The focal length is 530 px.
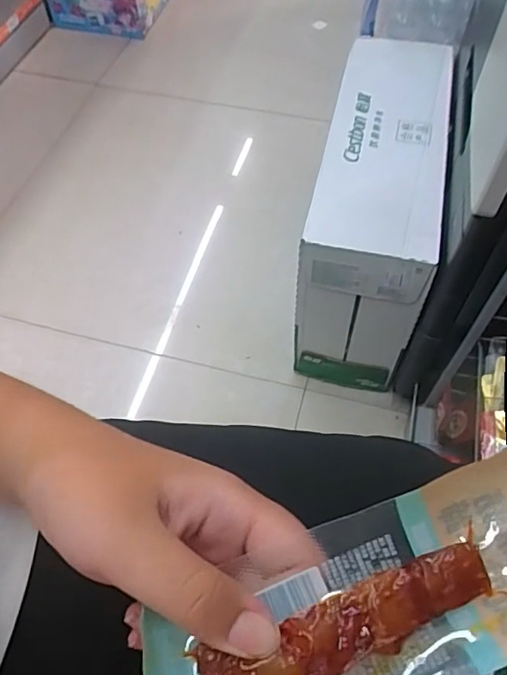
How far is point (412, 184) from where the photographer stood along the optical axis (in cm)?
82.4

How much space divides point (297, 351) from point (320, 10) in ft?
3.655

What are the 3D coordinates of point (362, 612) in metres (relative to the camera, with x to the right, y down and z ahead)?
(0.038, 0.096, 0.186)

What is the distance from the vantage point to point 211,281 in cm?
114.4

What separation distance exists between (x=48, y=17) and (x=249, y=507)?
1.946 m

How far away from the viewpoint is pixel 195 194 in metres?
1.329

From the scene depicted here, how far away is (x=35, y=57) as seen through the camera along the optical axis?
161.0cm

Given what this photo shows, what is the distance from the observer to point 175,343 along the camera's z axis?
1.068m

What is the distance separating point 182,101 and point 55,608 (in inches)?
57.96

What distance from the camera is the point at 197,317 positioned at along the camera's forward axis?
1.101m

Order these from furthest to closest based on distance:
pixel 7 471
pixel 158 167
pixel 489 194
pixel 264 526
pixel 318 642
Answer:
pixel 158 167, pixel 489 194, pixel 7 471, pixel 264 526, pixel 318 642

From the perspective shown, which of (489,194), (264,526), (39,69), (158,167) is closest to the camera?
(264,526)

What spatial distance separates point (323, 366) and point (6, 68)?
1.304m

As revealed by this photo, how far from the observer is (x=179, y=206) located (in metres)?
1.310

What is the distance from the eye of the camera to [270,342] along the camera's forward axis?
1.059 metres

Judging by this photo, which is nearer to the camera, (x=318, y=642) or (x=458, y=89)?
(x=318, y=642)

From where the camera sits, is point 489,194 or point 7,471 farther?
point 489,194

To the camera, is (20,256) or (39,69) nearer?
(20,256)

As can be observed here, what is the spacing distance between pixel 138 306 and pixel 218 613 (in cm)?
98.5

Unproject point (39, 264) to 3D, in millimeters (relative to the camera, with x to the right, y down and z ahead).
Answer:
(-495, -170, 1223)

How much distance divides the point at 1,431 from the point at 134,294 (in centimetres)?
93.4

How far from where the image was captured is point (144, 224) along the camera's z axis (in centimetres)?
129.5

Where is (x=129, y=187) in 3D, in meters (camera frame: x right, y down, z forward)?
(-0.325, -0.392, 1.386)
